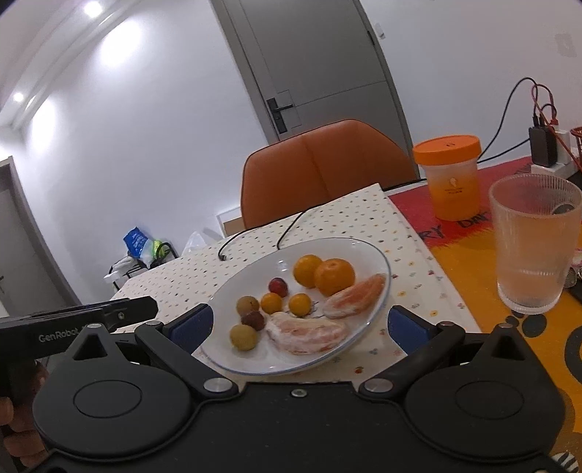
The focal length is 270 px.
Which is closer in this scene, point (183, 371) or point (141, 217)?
point (183, 371)

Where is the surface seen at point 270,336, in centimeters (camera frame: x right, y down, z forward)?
(-2.0, 9.4, 24.7)

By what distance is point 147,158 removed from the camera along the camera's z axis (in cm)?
174.6

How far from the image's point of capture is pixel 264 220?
67.6 cm

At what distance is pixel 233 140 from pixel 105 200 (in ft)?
4.02

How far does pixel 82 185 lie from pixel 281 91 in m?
1.83

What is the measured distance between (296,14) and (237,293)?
5.803 feet

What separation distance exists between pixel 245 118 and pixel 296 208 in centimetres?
117.4

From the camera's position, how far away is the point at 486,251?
0.26m

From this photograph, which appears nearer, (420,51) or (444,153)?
(444,153)

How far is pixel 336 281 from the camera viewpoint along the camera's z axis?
0.27 metres

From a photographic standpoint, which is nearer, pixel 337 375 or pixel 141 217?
pixel 337 375

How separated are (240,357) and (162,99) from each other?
190.1 centimetres

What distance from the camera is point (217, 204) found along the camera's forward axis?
1.86 m

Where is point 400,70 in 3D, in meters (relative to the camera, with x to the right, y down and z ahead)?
(0.610, -0.949, 1.264)

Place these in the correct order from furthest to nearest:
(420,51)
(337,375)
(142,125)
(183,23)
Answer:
(142,125), (183,23), (420,51), (337,375)

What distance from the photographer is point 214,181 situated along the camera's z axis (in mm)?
1798

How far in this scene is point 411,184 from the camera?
1.757 feet

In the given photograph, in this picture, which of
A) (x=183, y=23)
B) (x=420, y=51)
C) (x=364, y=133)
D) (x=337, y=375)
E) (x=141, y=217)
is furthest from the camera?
(x=141, y=217)

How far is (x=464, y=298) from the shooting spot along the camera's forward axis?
0.21 m

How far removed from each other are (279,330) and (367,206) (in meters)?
0.33

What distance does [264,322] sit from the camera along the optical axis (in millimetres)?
280

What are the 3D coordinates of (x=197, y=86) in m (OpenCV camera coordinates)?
(-0.617, -0.984, 1.539)
